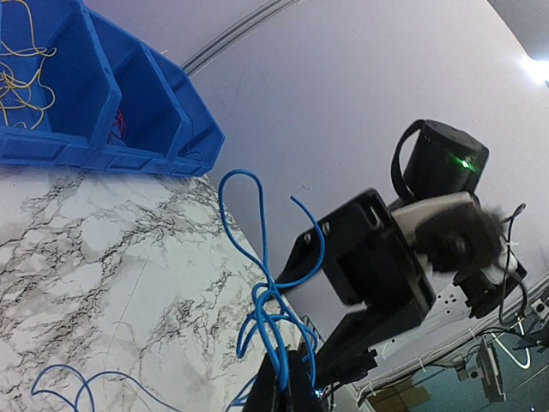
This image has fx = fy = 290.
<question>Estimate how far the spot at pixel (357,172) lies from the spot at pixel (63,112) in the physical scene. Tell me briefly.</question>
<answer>Somewhere around 0.591 m.</answer>
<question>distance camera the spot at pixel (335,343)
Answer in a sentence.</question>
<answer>It's about 0.174 m away.</answer>
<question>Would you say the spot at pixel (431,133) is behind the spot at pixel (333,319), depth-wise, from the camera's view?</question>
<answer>no</answer>
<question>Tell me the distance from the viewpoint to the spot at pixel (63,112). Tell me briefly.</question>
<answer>About 0.266 m from the camera.</answer>
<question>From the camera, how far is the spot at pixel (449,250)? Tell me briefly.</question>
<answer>About 0.140 m from the camera.</answer>
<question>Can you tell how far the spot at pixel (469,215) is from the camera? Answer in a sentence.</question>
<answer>It's roughly 0.121 m from the lens.</answer>
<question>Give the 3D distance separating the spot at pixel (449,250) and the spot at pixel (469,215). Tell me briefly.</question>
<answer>About 0.027 m.</answer>
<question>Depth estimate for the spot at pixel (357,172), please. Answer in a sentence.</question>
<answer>I'd estimate 0.659 m.</answer>
